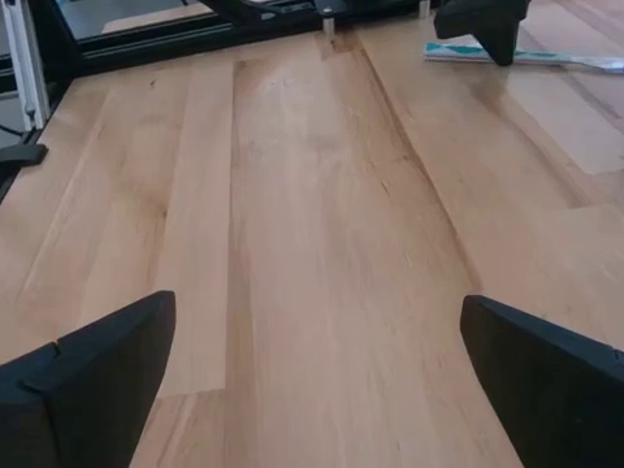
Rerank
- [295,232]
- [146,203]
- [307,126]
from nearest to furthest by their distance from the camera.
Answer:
1. [295,232]
2. [146,203]
3. [307,126]

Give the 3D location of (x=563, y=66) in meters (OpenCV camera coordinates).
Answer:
(0.210, -0.140, 0.367)

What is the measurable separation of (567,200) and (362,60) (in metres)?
0.242

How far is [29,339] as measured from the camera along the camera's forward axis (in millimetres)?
234

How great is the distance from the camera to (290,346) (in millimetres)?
215

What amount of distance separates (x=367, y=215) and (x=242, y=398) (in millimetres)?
135

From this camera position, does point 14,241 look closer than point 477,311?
No

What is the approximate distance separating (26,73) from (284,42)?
0.272 metres

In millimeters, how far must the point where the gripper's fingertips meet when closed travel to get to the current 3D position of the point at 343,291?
127

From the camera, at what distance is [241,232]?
0.275 m

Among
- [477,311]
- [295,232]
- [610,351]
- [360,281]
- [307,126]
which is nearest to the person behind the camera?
[610,351]

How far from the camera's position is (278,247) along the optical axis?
0.262 meters

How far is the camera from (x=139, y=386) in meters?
0.083

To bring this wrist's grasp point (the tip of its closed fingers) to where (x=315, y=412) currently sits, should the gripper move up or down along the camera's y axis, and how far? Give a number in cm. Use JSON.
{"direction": "down", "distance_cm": 6.2}

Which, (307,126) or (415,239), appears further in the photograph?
(307,126)

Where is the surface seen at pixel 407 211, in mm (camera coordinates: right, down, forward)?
(60, -14, 271)

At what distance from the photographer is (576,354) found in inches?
2.92

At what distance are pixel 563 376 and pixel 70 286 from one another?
0.888ft

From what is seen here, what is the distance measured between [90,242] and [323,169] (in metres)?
0.173

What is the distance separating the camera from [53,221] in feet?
1.003

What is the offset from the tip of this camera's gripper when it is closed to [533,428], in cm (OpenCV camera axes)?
(3.9, 1.8, -2.7)

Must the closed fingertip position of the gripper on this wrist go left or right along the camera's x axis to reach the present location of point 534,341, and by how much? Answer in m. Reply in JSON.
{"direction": "right", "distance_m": 0.038}

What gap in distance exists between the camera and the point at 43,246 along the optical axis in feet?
0.947

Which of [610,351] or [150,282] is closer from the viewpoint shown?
[610,351]

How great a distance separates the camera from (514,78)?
14.27 inches

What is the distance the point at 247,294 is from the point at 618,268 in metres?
0.196

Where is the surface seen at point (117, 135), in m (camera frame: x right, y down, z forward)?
(-0.181, -0.091, 0.381)
